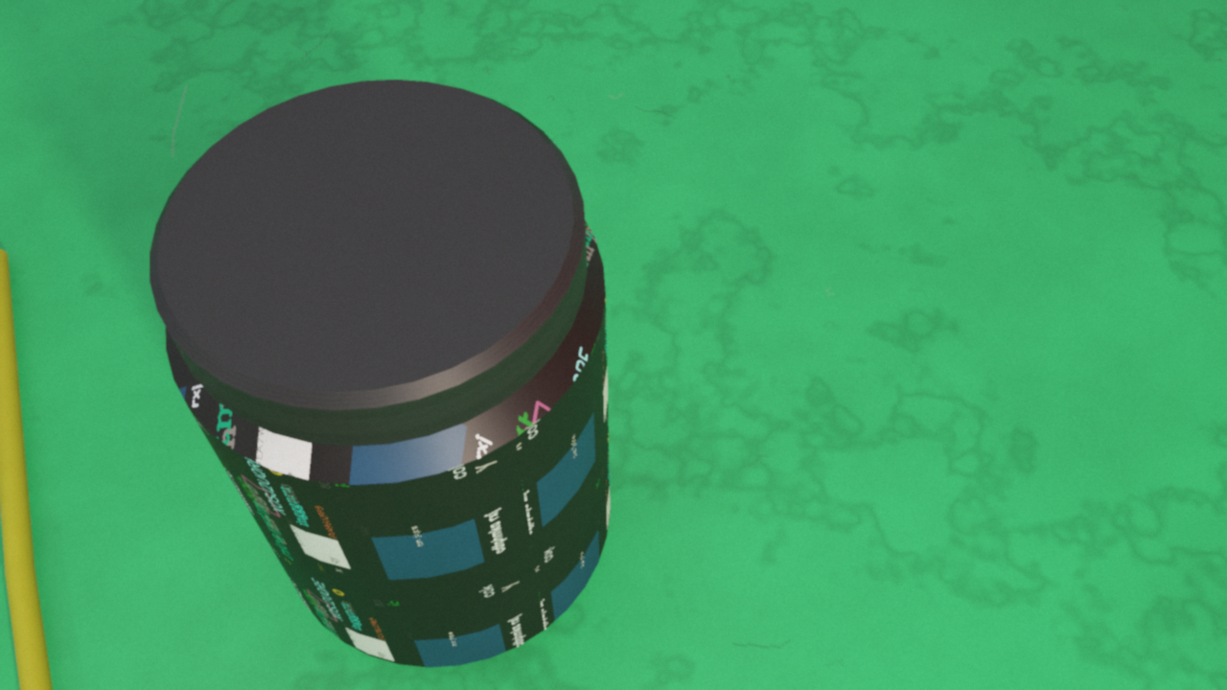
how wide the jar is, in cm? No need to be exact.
Approximately 7 centimeters.
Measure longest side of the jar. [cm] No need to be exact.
About 13 centimeters, I think.
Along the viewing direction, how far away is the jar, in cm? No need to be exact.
The depth is 18 centimeters.
